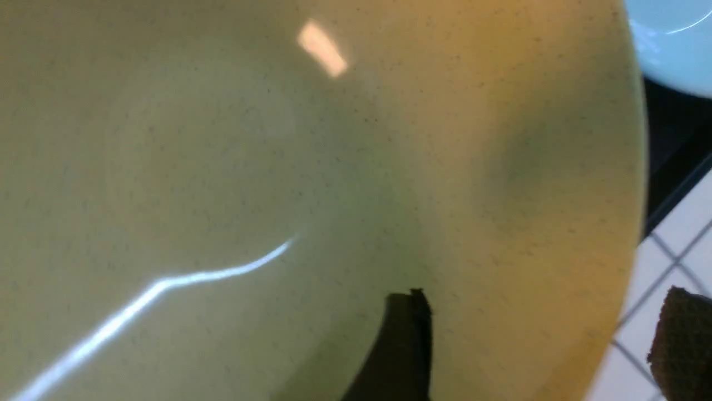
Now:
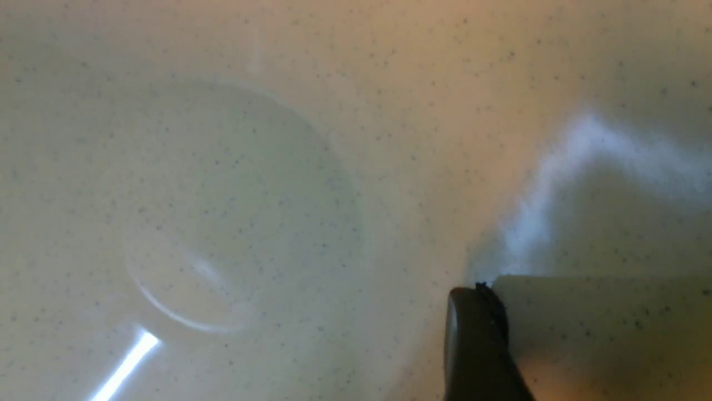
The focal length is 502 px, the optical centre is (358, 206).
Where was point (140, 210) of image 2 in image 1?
[203, 185]
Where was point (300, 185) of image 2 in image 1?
[345, 189]
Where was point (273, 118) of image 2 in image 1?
[336, 136]
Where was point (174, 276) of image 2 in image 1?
[220, 244]
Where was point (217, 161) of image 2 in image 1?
[281, 159]
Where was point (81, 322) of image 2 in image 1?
[129, 269]
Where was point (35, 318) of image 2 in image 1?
[90, 258]
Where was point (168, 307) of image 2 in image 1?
[208, 269]
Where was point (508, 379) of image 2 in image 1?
on the gripper
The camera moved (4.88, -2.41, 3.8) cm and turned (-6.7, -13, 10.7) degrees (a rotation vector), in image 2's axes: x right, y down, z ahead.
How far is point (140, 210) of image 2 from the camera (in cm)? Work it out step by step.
In image 1: (203, 185)
Lens distortion: small
Without the rotation = (203, 185) rotated by (6.7, 13, -10.7) degrees = (314, 146)
Parallax in x = 314 − 140 = 174 px
Pixels from centre = 314 − 358 = -44 px
Depth = (focal length × move right − pixels from centre × move ahead) ÷ parallax = (502 × 4.88 − (-44) × 3.8) ÷ 174 = (2449.76 − (-167.2)) ÷ 174 = 2616.96 ÷ 174 = 15.0 cm
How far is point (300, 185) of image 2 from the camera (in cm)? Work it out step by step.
In image 1: (345, 189)
Lens distortion: small
Without the rotation = (345, 189) rotated by (6.7, 13, -10.7) degrees = (452, 121)
Parallax in x = 452 − 300 = 152 px
Pixels from centre = 452 − 358 = 94 px
Depth = (focal length × move right − pixels from centre × move ahead) ÷ parallax = (502 × 4.88 − 94 × 3.8) ÷ 152 = (2449.76 − 357.2) ÷ 152 = 2092.56 ÷ 152 = 13.8 cm
